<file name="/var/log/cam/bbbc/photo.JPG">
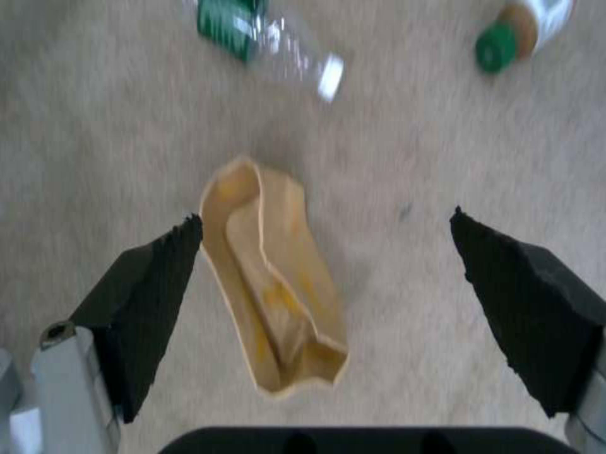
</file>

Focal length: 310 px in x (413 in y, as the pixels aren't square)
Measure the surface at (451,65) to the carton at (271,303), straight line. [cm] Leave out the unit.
29.2
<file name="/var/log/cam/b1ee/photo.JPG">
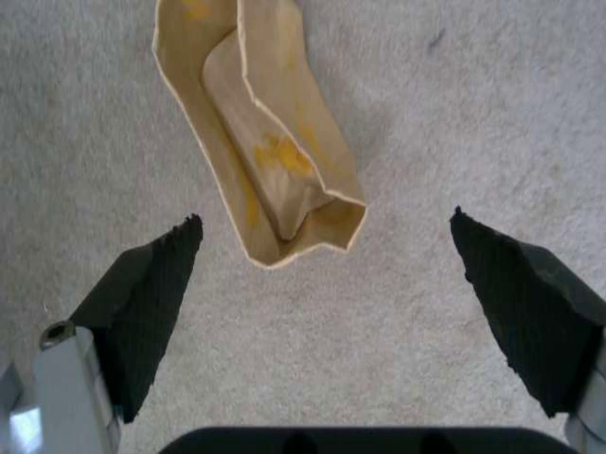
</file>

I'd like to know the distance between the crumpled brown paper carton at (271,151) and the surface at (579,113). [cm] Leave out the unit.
28.3
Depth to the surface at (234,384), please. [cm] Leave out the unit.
29.1
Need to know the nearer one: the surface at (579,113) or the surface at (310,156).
surface at (310,156)
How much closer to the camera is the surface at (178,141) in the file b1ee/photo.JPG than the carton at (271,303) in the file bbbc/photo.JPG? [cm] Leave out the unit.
6.7
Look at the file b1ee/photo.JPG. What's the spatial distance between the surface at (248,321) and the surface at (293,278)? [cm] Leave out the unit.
5.2
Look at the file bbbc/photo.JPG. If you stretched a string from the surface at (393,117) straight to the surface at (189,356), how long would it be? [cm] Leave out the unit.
30.2
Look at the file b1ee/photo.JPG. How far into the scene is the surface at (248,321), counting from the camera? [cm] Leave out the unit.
28.5
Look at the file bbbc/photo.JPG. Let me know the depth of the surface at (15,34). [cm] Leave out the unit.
31.7
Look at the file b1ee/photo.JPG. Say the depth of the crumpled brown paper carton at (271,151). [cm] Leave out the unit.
26.3
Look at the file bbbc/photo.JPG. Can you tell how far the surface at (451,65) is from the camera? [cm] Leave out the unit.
35.6
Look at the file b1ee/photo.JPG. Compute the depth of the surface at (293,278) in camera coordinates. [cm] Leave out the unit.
28.3
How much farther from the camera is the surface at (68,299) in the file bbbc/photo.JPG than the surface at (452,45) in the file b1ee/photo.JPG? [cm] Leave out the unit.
5.7
